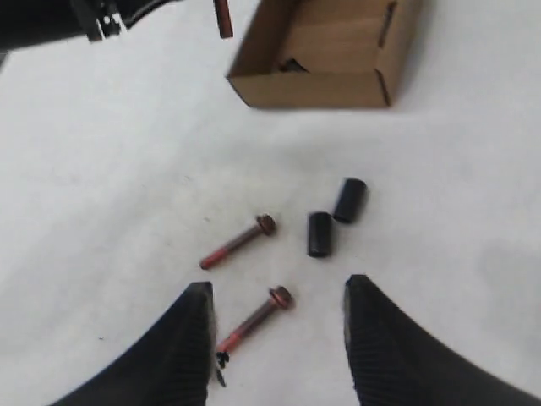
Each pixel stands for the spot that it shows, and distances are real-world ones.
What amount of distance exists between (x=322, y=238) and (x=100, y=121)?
33.0cm

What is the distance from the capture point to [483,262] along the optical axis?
0.894 feet

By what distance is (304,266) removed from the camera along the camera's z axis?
321 mm

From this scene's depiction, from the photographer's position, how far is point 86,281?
1.313ft

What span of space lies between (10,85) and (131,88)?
0.25 m

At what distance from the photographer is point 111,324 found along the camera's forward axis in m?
0.37

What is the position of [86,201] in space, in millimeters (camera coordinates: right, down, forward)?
(-202, 18, 449)

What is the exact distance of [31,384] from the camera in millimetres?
372

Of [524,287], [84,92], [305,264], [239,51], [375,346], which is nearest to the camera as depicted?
[375,346]

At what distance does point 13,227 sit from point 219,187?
0.26 metres

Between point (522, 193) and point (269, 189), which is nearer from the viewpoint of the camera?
point (522, 193)

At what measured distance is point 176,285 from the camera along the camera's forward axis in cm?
36.0

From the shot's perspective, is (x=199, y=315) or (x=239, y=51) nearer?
(x=199, y=315)

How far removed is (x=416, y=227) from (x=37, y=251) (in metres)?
0.38

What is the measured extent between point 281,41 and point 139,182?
215 mm

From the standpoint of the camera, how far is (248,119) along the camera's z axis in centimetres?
41.2

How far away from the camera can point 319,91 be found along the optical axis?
1.184ft

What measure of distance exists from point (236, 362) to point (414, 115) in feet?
0.78

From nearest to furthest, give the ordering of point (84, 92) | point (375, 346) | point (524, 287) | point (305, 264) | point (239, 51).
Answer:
point (375, 346) < point (524, 287) < point (305, 264) < point (239, 51) < point (84, 92)

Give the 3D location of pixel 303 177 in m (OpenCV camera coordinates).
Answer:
(0.025, -0.007, 0.359)

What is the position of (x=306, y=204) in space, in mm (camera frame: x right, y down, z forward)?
(26, 16, 345)

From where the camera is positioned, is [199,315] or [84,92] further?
[84,92]

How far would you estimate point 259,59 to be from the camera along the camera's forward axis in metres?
0.43
